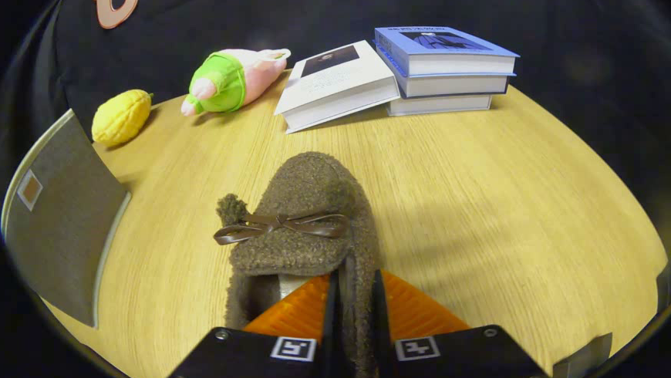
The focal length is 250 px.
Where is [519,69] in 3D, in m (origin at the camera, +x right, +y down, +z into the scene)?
(0.564, -0.414, 0.541)

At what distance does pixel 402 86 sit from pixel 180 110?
0.527m

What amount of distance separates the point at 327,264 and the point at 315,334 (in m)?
0.041

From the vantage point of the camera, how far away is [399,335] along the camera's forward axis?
0.078m

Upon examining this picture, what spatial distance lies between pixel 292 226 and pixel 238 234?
0.030m

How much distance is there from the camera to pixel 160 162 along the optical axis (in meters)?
0.352

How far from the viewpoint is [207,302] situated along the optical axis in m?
0.172

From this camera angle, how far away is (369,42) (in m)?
0.556

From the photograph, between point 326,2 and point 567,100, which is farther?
point 567,100

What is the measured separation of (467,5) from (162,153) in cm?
83.7

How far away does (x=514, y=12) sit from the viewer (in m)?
0.413

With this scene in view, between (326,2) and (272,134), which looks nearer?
(272,134)

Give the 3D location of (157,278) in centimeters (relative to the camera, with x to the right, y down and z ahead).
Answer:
(-18.1, 10.8, 19.3)

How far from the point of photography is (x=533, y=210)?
0.173 metres

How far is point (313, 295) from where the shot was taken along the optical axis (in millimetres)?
111

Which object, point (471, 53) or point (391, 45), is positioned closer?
point (471, 53)

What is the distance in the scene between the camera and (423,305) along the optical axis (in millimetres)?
98
